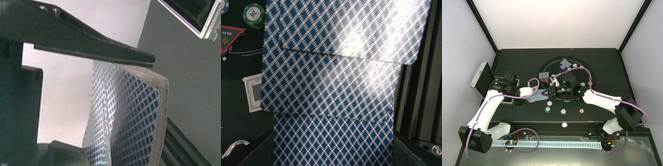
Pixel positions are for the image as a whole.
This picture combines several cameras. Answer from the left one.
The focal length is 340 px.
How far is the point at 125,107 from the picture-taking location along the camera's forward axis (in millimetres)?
151

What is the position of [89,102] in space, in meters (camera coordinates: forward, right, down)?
(0.693, -0.044, 0.042)

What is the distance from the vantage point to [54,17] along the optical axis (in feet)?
0.538

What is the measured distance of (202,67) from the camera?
1.335ft

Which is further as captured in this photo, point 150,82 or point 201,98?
point 201,98

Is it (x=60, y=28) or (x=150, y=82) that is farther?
(x=60, y=28)

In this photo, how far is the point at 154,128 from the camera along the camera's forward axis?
12.1cm

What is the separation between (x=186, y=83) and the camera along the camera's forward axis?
0.433m

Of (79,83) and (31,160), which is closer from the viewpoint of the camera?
(31,160)

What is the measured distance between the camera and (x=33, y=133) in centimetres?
21.9

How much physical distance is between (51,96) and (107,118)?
0.491 meters

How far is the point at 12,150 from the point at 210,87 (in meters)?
0.262

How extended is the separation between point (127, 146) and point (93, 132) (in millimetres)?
61

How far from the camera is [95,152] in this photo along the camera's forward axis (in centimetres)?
19.0

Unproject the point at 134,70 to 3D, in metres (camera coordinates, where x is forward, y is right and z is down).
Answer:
(0.156, 0.011, -0.006)

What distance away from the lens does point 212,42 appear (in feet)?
1.293

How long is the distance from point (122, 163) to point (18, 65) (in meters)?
0.083

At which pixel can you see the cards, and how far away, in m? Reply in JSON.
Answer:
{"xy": [125, 134], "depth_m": 0.146}
